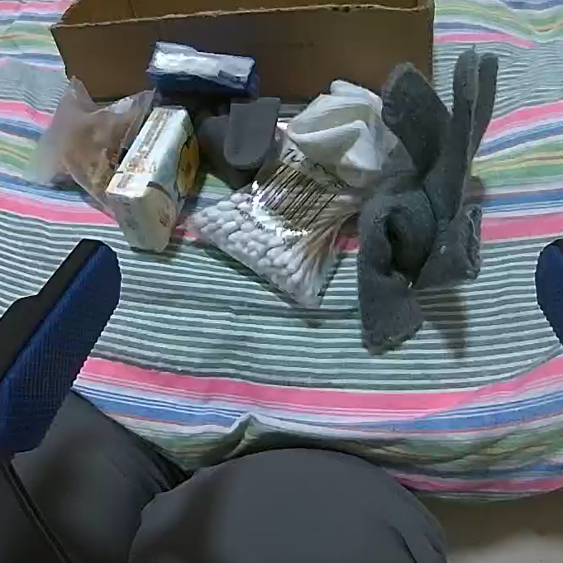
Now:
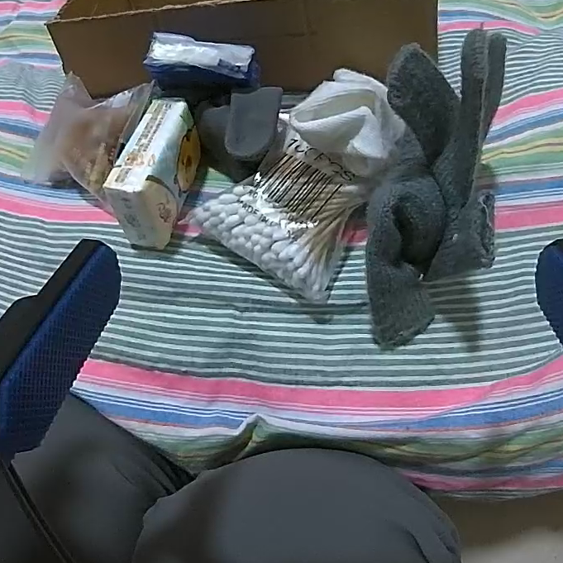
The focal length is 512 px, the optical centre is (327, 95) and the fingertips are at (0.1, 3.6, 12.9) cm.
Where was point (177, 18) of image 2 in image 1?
[179, 27]
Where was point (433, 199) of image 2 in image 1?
[423, 211]
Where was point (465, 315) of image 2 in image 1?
[453, 322]
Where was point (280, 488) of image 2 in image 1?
[274, 489]
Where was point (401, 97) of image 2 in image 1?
[394, 114]
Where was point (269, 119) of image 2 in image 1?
[267, 128]
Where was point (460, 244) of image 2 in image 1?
[447, 255]
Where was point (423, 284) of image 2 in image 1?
[412, 292]
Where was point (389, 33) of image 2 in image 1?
[386, 46]
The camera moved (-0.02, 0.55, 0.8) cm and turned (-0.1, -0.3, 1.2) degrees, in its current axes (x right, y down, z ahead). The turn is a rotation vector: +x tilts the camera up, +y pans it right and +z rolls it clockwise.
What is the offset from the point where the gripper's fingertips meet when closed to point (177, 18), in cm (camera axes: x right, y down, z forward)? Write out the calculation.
Same point in image 1: (179, 27)
Lens distortion: small
Corrected for the turn = (179, 27) rotated by (0.1, 0.3, -1.2) degrees = (180, 29)
Parallax in y = 29 - 18 = 11 px
Pixels from centre = 29 - 95 = -66 px
Depth = (focal length * move down - pixels from centre * move ahead) / parallax = (512 * 0.55 - (-66) * 0.8) / 11 = (281.6 - (-52.8)) / 11 = 334.4 / 11 = 30.4 cm
Right of the camera ~ -9.3 cm
Down from the camera ~ -4.7 cm
Offset = (right, down, depth) - fingertips = (-9.3, -4.7, 30.4) - (0.1, 3.6, 12.9) = (-9.4, -8.3, 17.5) cm
Between the fingers? no
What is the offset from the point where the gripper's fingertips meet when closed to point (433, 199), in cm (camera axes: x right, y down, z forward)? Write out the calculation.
Same point in image 1: (423, 211)
Lens distortion: small
Corrected for the turn = (423, 211) rotated by (0.1, 0.3, -1.2) degrees = (428, 208)
Parallax in y = 208 - 199 = 9 px, too small to triangulate
Depth ~ 20.3 cm
Right of the camera ~ 4.3 cm
Down from the camera ~ 4.3 cm
Offset = (right, down, depth) - fingertips = (4.3, 4.3, 20.3) - (0.1, 3.6, 12.9) = (4.2, 0.7, 7.4) cm
Between the fingers? no
